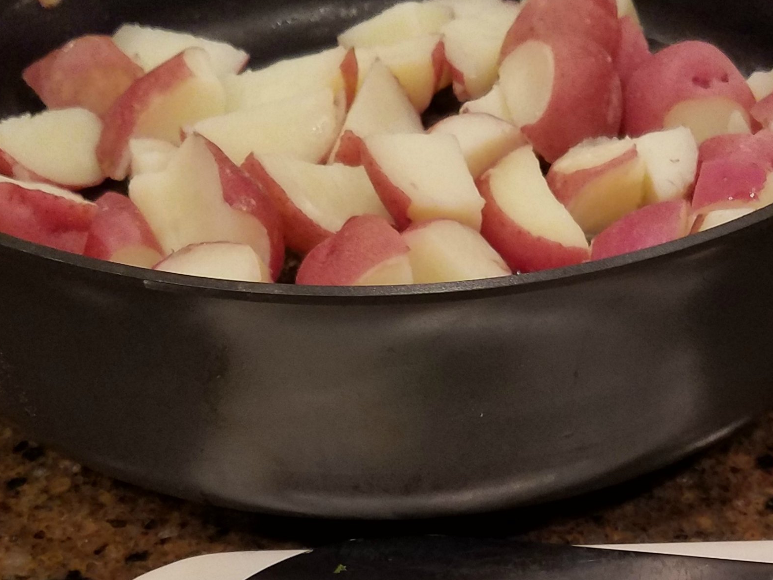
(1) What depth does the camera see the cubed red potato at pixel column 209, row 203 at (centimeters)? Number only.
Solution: 39.3
